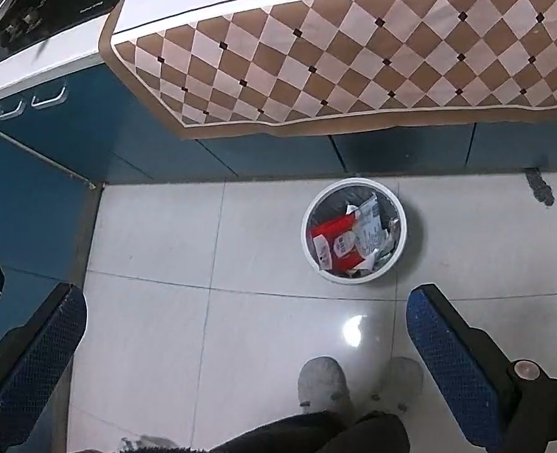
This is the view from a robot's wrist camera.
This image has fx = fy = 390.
From this vantage point, how far off is the surface at (91, 190)? Reply in plain English.
=> The surface at (91, 190) sits about 146.6 cm away.
What's the camera depth reading for the surface at (73, 422)? Reply in plain English.
=> Its depth is about 128.0 cm.
depth from camera for the surface at (358, 210)
Reply in plain English.
=> Estimated at 88.9 cm.
I want to know how far the surface at (35, 303) is from the camera. Reply in plain English.
=> About 117.3 cm.
Estimate the camera's range to the surface at (446, 365). Reply in plain English.
=> Close to 9.7 cm.
